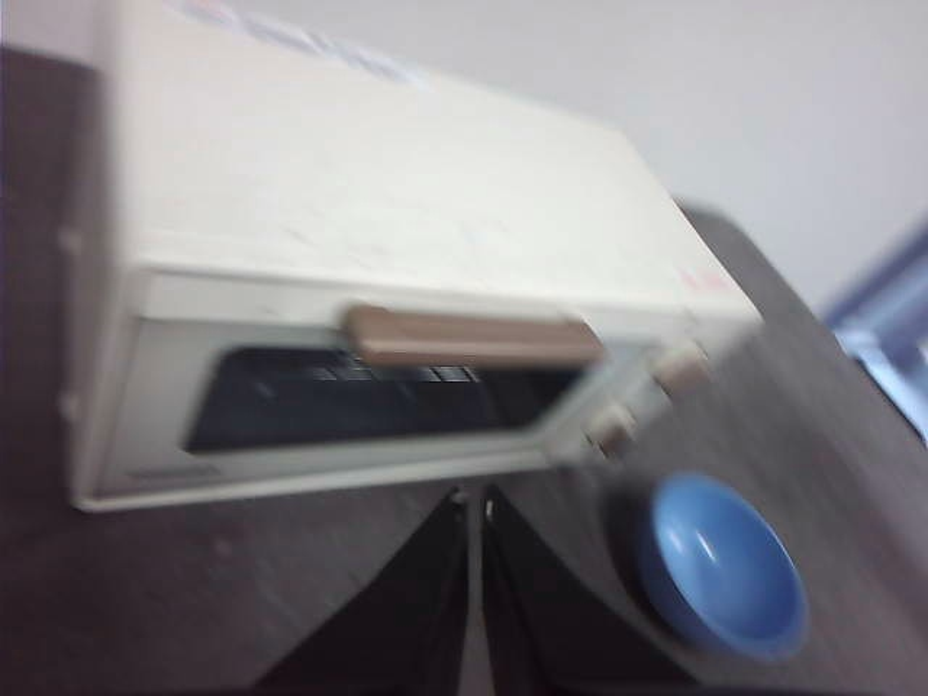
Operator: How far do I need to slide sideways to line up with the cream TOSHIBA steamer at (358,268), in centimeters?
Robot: 4.8 cm to the left.
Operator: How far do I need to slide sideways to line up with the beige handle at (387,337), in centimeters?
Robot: 3.7 cm to the left.
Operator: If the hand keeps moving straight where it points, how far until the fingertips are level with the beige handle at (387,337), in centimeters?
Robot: 14.6 cm.
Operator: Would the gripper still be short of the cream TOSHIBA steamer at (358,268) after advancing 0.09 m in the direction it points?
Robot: Yep.
